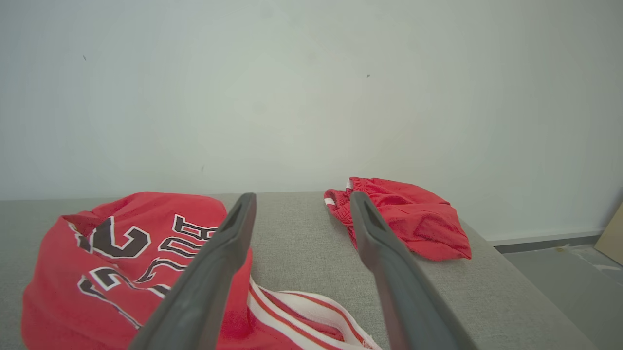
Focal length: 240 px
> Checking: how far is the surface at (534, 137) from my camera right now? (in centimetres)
59.2 centimeters
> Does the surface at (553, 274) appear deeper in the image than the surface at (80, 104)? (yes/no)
Yes
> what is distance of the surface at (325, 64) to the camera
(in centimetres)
48.5 centimeters
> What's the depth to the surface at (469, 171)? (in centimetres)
62.1 centimeters
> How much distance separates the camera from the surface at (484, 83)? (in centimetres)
52.6 centimeters
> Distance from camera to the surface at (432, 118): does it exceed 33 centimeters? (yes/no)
Yes
